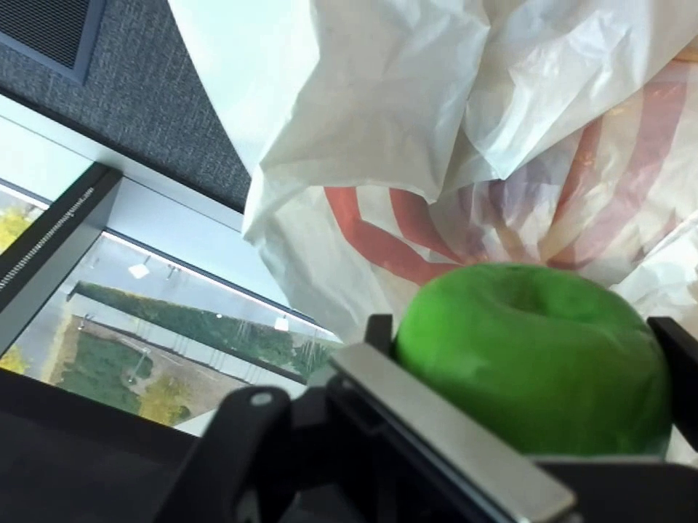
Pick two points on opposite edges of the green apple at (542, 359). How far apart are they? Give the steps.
Real span ≈ 6.7 cm
Opposite edges: (396, 355), (665, 363)
Span in pixels = √((665 − 396)² + (363 − 355)²) = 269 px
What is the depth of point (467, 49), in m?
0.238
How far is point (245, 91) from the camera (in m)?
0.304
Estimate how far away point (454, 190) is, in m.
0.318
